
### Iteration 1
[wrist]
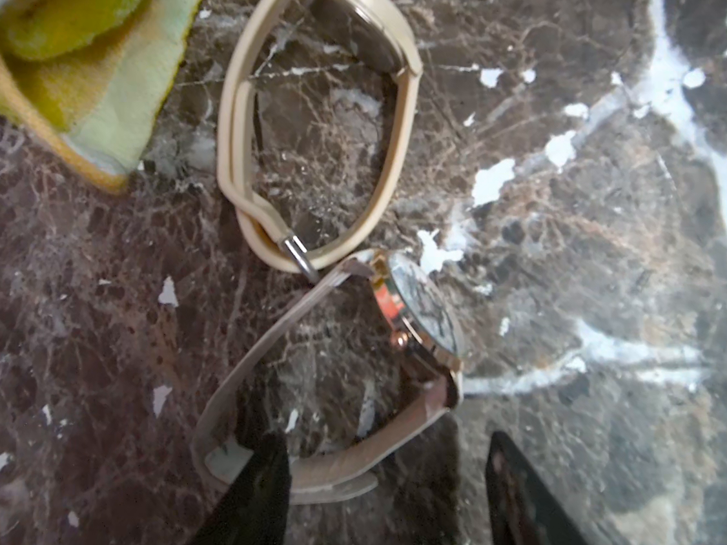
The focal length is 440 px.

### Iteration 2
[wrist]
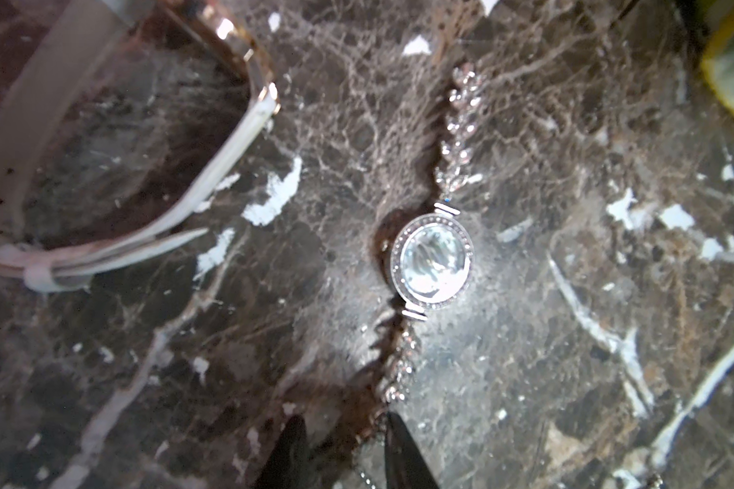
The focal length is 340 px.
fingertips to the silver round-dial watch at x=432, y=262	0.053 m

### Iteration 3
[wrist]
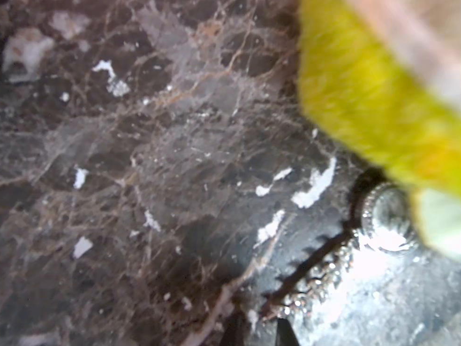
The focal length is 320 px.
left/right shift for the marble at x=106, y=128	left 0.048 m
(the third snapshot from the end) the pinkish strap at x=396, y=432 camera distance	0.111 m
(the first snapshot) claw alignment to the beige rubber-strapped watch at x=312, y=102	left 0.022 m, then up 0.055 m
